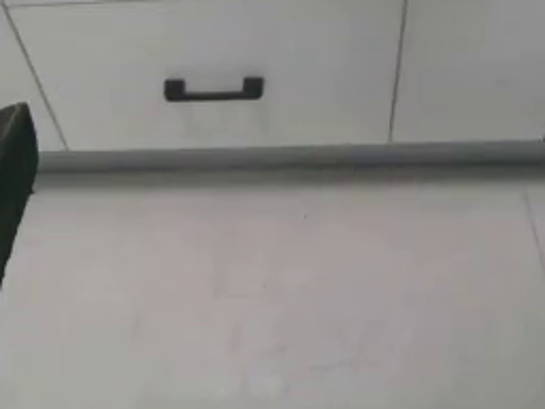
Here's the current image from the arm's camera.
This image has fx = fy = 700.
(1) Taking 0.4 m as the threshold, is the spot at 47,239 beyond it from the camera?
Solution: yes
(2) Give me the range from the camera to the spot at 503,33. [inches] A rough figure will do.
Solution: The depth is 26 in.
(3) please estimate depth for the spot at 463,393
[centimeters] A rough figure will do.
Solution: It's 72 cm away.
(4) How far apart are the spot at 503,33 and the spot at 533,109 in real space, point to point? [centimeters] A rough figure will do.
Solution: About 12 cm, straight-line.
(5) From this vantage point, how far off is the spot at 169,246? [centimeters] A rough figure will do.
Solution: Roughly 83 cm.
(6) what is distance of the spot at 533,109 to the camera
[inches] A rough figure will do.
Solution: Its depth is about 29 in.
